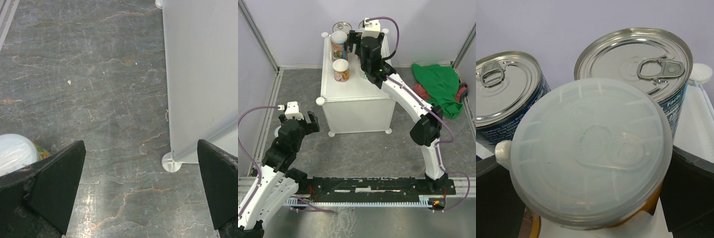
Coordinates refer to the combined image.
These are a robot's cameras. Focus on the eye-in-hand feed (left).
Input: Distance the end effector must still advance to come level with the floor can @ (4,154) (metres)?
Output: 0.042 m ahead.
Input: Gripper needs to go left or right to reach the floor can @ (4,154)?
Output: Easy: left.
